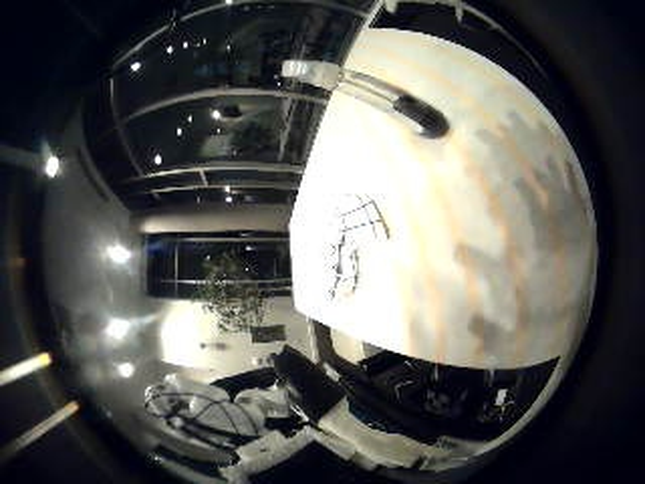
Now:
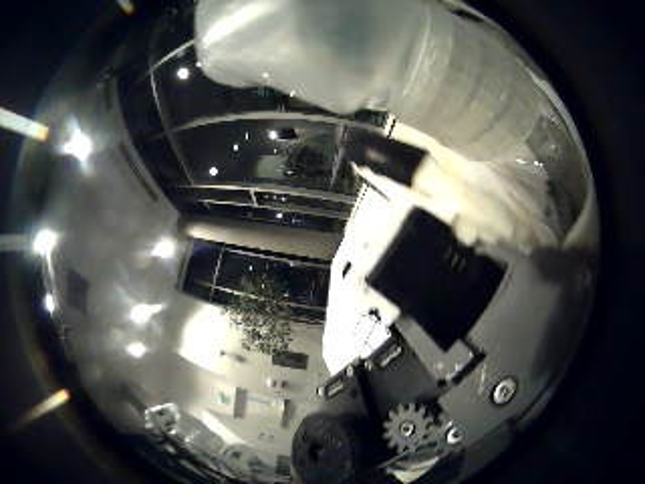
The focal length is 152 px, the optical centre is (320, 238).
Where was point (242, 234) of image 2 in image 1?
[197, 220]
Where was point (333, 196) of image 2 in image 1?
[283, 167]
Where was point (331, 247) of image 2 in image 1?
[285, 217]
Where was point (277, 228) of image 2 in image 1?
[230, 208]
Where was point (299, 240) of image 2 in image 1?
[253, 216]
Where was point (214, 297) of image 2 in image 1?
[180, 292]
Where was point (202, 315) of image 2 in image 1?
[174, 313]
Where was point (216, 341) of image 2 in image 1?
[194, 336]
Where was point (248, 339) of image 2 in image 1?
[225, 320]
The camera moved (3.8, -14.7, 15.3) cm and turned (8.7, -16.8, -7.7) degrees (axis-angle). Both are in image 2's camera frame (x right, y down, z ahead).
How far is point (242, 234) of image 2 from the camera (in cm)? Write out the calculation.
In image 1: (197, 220)
Lens distortion: too large to triangulate
Depth by eye ≈ 291.0 cm
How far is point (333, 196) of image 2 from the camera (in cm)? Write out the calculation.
In image 1: (283, 167)
Lens distortion: small
Corrected for the turn = (283, 167) rotated by (-8.7, 16.8, 7.7) degrees = (337, 193)
Parallax in x = 337 − 333 = 4 px, too small to triangulate
Depth by eye ≈ 232.0 cm
